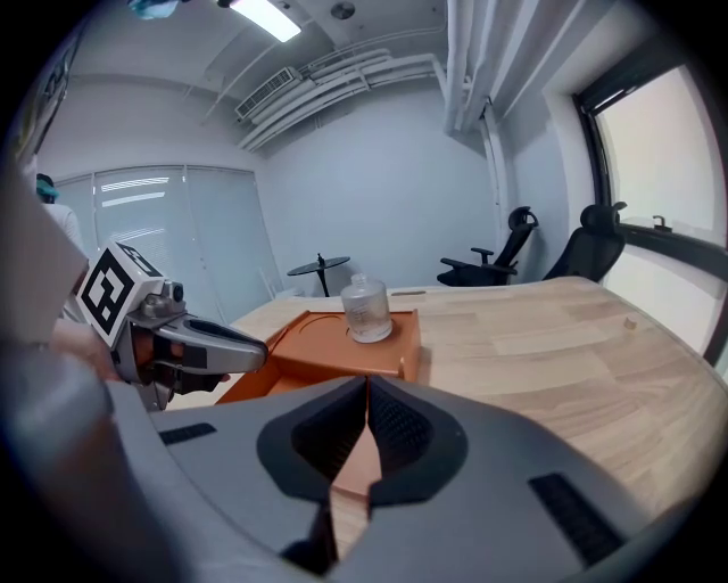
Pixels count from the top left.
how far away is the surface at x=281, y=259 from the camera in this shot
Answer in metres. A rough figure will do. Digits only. 2.5
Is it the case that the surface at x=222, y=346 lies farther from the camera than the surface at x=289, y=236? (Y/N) N
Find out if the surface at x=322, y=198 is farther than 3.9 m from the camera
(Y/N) N
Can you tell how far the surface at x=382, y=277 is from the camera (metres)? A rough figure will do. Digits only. 2.3
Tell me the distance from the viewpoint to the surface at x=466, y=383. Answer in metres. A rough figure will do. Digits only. 0.2
